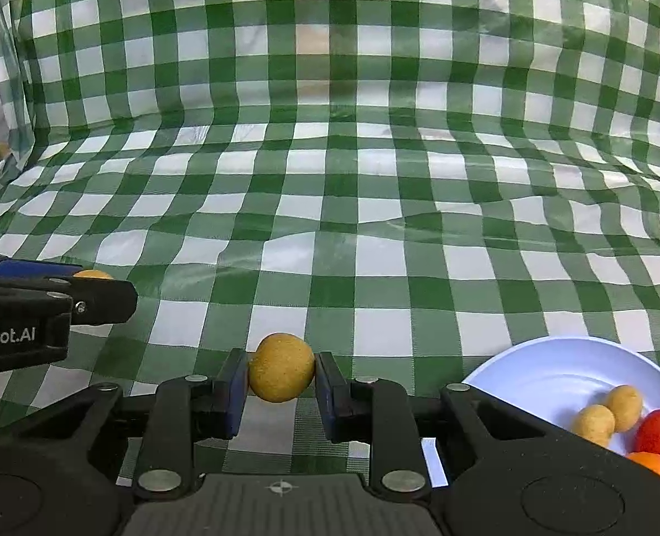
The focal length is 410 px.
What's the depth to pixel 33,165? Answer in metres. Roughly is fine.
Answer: 0.36 m, roughly.
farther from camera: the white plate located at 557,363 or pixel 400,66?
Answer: The more distant is pixel 400,66.
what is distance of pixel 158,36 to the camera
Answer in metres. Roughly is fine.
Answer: About 0.35 m.
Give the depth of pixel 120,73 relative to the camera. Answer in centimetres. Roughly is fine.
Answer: It's about 37 cm away.
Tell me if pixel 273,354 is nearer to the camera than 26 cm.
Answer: yes
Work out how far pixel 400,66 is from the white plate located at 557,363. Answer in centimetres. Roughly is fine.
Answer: It's about 31 cm.
